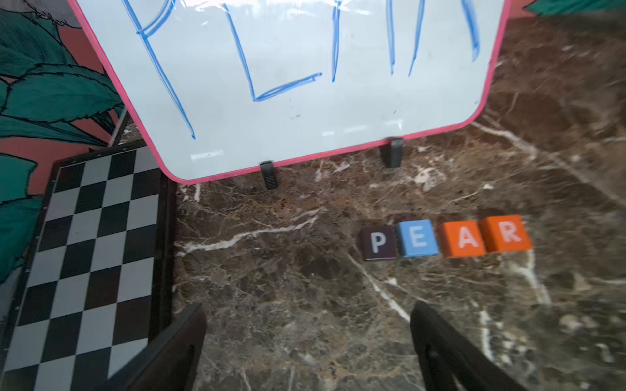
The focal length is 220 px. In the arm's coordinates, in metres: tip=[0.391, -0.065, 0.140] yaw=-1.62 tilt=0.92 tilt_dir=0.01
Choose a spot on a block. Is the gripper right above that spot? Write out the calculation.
Block: pixel (503, 230)
Where the gripper would land: (318, 308)
Error right in the picture ≈ 0.173 m
Error up in the picture ≈ 0.060 m
Picture right, in the arm's axes = (cos(yaw), sin(yaw)) = (cos(-1.62), sin(-1.62)) = (-0.049, -0.999)
Picture up, in the arm's axes = (-sin(yaw), cos(yaw)) = (0.999, -0.049)
Move = error right × picture right + error up × picture up = 0.173 × (-0.049, -0.999) + 0.060 × (0.999, -0.049) = (0.051, -0.176) m
New position = tip + move = (0.391, -0.065) + (0.051, -0.176) = (0.442, -0.241) m
Length of the move = √(0.051² + (-0.176)²) = 0.183 m
Lined up (within 0.02 m)? 0.183 ≥ 0.02, so no
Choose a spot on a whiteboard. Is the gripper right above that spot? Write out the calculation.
Whiteboard: pixel (246, 82)
Where the gripper would land: (318, 308)
Error right in the picture ≈ -0.058 m
Error up in the picture ≈ 0.174 m
Picture right, in the arm's axes = (cos(yaw), sin(yaw)) = (cos(-1.62), sin(-1.62)) = (-0.049, -0.999)
Picture up, in the arm's axes = (-sin(yaw), cos(yaw)) = (0.999, -0.049)
Move = error right × picture right + error up × picture up = -0.058 × (-0.049, -0.999) + 0.174 × (0.999, -0.049) = (0.177, 0.049) m
New position = tip + move = (0.391, -0.065) + (0.177, 0.049) = (0.568, -0.016) m
Length of the move = √(0.177² + 0.049²) = 0.184 m
Lined up (within 0.02 m)? 0.184 ≥ 0.02, so no
